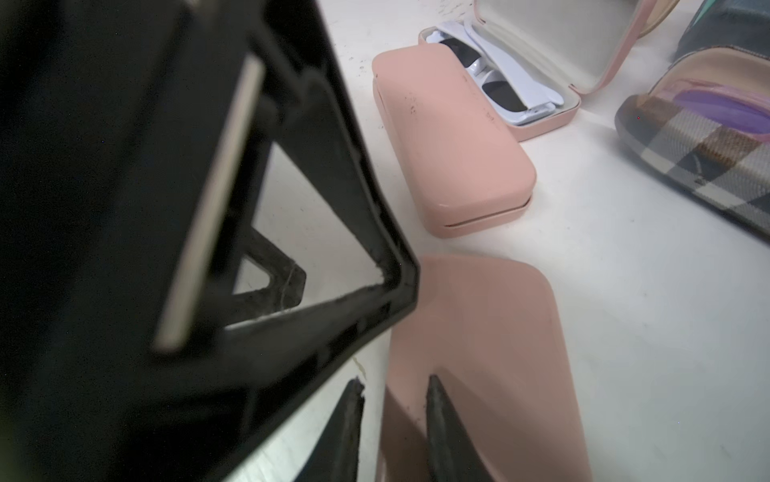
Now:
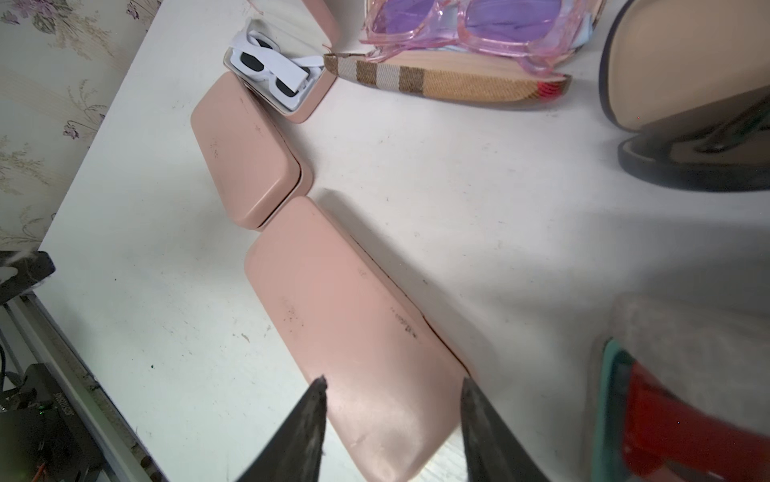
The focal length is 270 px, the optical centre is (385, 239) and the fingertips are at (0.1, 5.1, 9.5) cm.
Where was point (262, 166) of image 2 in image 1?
[497, 162]
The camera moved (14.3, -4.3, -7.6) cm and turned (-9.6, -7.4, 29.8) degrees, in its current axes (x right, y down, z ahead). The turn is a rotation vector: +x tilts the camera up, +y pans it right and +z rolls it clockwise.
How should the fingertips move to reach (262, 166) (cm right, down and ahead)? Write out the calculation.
In image 1: (497, 162)
Lens distortion: small
Corrected for the turn = (497, 162) rotated by (9.6, 7.4, -29.8) degrees = (476, 43)
Disparity in x = 476 - 262 = 214 px
Pixels from centre = 476 - 385 = 91 px
Depth = (focal length × move right - pixels from centre × move ahead) / disparity = (270 × 14.3 - 91 × (-7.6)) / 214 = (3861 - (-691.6)) / 214 = 4552.6 / 214 = 21.3 cm
Right of the camera ≈ -9.7 cm
Down from the camera ≈ -5.4 cm
From the fingertips = (right, down, depth) - fingertips = (-9.7, -5.4, 21.3) - (0.1, 5.1, 9.5) = (-9.8, -10.5, 11.8) cm
Between the fingers? no
